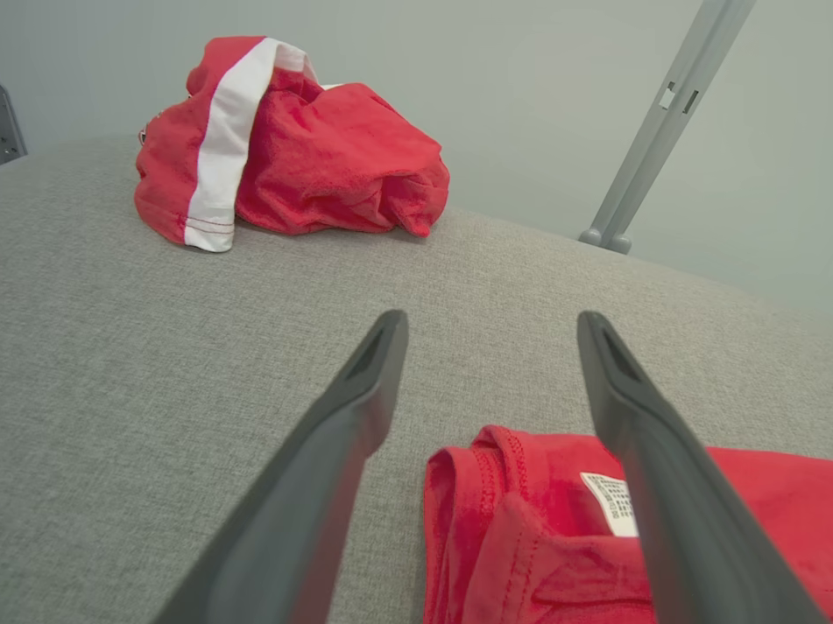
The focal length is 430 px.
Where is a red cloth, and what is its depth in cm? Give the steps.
Pixel: (293, 154)
Endpoints: (141, 150), (419, 130)
Apparent size = sqrt((419 - 141)**2 + (150 - 130)**2) = 279 px
Physical size ~ 17.5 cm
Depth = focal length * physical size / apparent size = 430 * 17.5 / 279 = 27.0 cm
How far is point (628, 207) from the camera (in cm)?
73.9
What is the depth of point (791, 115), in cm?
63.7
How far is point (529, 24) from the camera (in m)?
0.576
